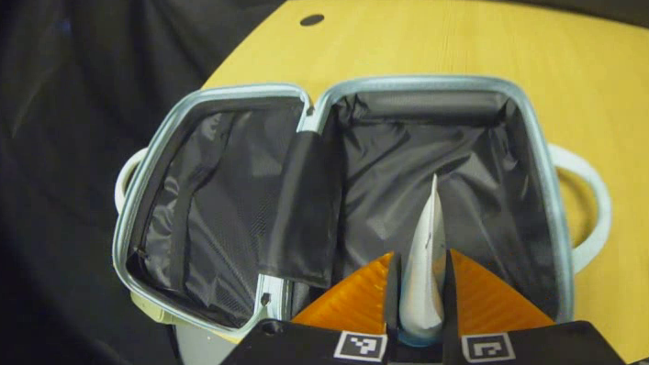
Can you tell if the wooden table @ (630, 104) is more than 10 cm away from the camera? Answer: yes
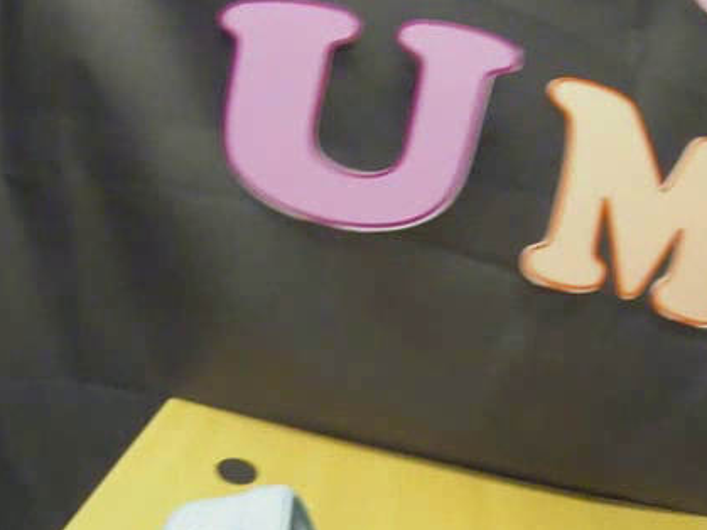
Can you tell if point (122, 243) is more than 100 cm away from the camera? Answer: no
